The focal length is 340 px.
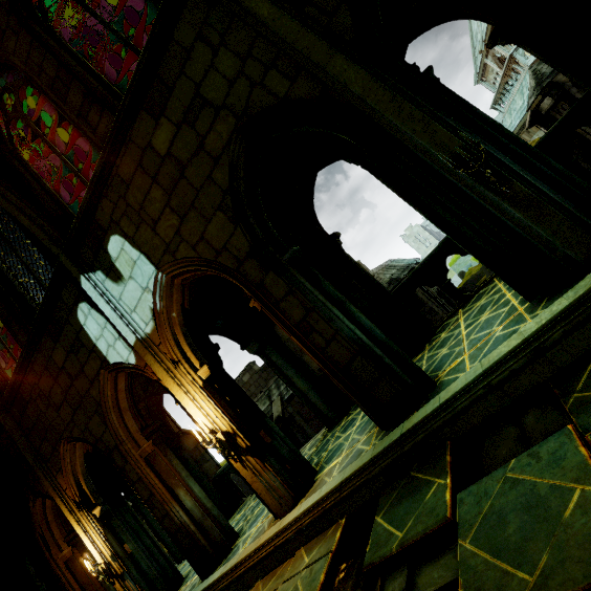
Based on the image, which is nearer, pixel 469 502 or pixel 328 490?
pixel 469 502

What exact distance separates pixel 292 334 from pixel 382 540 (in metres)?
2.89

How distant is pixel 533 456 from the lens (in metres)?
2.58

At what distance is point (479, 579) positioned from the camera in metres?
2.17

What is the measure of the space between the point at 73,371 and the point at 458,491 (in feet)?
27.5

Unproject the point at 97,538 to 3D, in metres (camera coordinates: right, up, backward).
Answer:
(-5.14, -6.28, -8.96)

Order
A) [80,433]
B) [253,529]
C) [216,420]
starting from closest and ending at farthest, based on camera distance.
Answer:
[216,420] → [253,529] → [80,433]

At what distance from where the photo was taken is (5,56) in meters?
7.04

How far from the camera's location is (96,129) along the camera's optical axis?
20.6 ft

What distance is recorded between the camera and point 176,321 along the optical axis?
22.1 feet

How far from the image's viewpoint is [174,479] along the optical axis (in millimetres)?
7808

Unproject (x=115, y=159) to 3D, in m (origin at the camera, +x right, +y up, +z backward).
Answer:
(-3.40, 2.57, -6.23)

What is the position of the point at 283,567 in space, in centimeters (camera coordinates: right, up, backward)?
(-18, -394, -503)

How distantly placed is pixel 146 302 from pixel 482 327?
6052 millimetres

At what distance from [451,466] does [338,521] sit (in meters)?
1.98

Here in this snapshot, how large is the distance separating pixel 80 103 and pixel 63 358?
18.8 ft

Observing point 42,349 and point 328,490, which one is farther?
point 42,349

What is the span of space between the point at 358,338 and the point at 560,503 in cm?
311

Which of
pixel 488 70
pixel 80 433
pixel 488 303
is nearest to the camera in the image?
pixel 488 303

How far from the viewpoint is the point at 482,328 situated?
17.1 ft

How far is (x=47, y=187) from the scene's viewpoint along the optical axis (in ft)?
24.9

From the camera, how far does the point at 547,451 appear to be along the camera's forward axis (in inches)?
98.9
